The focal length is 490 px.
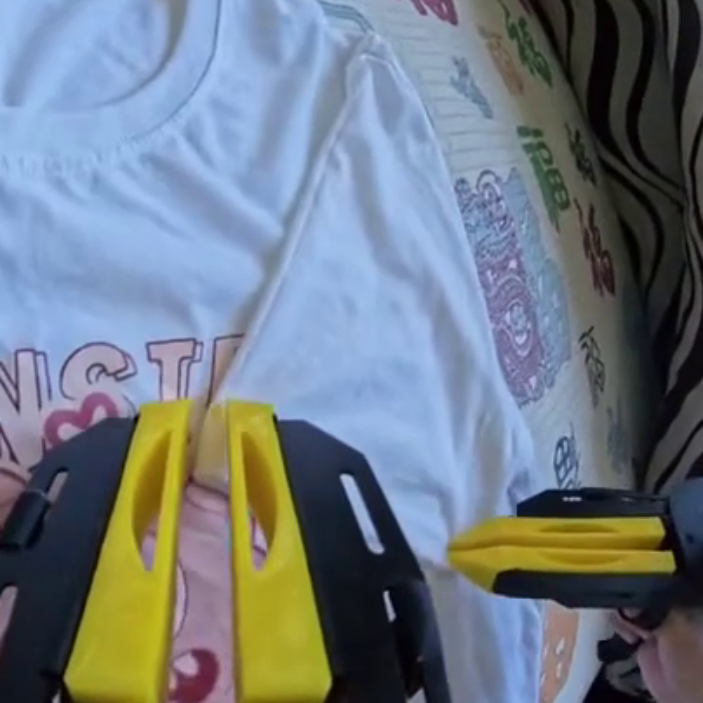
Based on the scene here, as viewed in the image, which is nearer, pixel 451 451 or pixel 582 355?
pixel 451 451

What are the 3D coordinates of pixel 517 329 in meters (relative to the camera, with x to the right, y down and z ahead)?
(0.122, -0.017, 0.358)

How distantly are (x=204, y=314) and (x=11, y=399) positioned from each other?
7.7cm

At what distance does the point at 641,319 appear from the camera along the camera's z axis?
667 millimetres

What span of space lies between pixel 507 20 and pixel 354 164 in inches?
17.89

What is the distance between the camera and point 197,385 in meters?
0.172

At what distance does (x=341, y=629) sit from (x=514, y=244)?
1.172 feet

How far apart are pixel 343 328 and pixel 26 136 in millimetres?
152

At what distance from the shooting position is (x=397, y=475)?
0.232 m

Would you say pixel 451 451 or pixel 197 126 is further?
pixel 451 451

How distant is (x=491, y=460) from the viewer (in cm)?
27.8

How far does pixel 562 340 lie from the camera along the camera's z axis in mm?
426

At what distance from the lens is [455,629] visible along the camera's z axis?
267 mm

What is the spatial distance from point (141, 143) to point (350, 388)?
13.5 cm

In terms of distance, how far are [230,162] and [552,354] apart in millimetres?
306

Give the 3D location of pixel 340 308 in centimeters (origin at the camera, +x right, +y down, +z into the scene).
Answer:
(-0.5, -1.9, 22.3)

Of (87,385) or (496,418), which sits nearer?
(87,385)

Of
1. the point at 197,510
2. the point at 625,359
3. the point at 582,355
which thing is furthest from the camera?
the point at 625,359

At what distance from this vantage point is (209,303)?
0.179m

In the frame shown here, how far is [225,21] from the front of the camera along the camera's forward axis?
212 mm

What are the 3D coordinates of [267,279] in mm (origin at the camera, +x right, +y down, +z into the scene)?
(-34, -30, 201)

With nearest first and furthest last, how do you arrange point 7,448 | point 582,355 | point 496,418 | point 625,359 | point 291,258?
point 7,448 < point 291,258 < point 496,418 < point 582,355 < point 625,359

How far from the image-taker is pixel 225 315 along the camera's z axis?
0.184m
